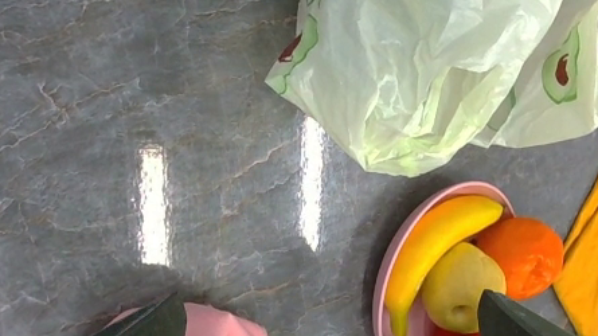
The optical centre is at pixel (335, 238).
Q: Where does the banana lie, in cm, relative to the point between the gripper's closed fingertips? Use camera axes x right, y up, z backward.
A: (10.9, 3.7, -30.3)
